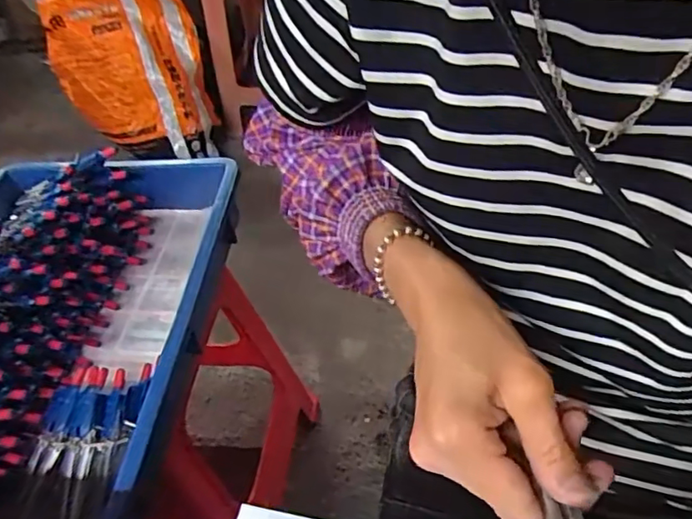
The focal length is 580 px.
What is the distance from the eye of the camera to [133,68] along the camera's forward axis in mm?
1379

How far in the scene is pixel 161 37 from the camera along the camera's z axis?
4.480 feet

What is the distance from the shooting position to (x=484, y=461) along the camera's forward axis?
0.776ft

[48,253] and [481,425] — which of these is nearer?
[481,425]

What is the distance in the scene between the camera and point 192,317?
1.726ft

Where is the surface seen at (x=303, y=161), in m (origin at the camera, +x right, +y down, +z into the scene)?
(-0.027, -0.065, 0.387)

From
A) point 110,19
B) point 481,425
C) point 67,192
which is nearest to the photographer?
point 481,425

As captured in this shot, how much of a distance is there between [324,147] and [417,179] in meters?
0.101

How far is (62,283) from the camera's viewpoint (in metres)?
0.559

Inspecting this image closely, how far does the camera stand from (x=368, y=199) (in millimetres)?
354

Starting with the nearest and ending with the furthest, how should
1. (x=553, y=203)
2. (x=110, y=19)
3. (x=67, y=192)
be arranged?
(x=553, y=203)
(x=67, y=192)
(x=110, y=19)

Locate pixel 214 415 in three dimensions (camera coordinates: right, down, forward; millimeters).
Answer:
(-228, 271, 1031)

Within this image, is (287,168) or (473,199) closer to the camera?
(473,199)

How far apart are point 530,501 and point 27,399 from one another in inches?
16.78

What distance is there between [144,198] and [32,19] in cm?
209.3

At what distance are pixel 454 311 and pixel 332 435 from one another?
2.527ft

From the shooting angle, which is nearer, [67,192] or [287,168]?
[287,168]

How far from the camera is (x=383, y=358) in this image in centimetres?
106.3

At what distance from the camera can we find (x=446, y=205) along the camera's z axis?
0.305m

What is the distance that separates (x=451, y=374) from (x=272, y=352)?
60.0 centimetres

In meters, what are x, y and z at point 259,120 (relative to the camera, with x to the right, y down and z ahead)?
(-0.064, -0.104, 0.440)

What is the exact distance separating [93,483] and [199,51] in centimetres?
118.3

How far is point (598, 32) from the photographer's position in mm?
205
